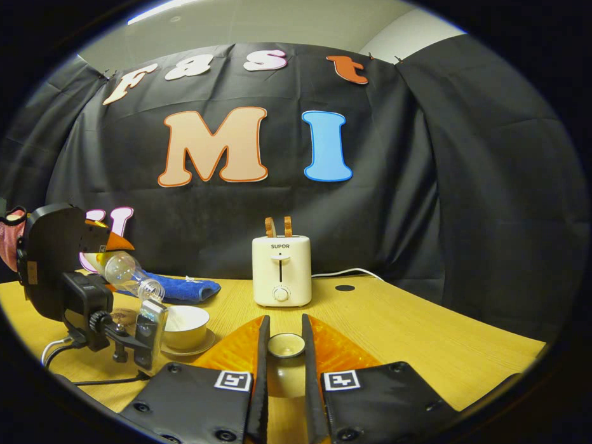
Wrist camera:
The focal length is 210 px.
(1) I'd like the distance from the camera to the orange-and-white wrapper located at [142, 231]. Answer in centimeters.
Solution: Orange-and-white wrapper not found
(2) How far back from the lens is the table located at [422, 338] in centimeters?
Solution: 23.1
